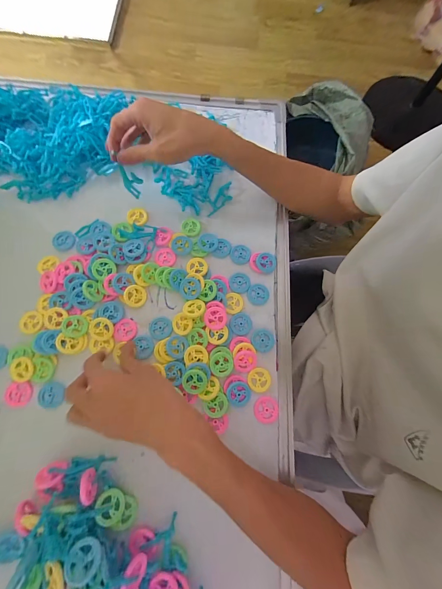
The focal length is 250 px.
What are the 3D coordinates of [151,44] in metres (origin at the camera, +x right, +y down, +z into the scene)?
(-0.315, -1.132, 1.151)

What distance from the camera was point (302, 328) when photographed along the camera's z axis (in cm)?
41.7

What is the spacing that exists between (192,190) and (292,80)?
1178 millimetres

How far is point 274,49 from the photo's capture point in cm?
121.6

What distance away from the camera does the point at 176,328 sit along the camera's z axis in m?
0.336

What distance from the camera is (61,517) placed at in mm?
244

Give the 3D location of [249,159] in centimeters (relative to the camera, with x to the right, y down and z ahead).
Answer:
(3.6, -16.8, 31.7)

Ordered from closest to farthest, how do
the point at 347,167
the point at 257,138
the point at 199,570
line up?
the point at 199,570, the point at 257,138, the point at 347,167

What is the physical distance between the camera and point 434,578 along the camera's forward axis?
17.9 cm

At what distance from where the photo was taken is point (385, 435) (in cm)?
29.7

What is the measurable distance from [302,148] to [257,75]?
650mm

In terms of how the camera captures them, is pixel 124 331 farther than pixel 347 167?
No

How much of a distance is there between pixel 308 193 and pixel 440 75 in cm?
117.9

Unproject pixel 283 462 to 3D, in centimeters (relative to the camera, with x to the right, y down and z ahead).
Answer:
(7.4, 19.7, 29.9)

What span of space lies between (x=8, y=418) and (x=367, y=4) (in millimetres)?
2148

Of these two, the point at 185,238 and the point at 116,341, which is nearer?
the point at 116,341

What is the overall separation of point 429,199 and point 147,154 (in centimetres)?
32.0

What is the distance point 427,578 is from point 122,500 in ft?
0.883

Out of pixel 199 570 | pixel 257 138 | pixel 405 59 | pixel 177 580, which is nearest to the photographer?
pixel 177 580

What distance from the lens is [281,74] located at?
3.809 feet

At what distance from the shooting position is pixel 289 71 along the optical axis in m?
1.163

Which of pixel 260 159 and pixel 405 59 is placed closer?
pixel 260 159

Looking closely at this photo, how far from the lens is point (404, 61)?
120.5cm
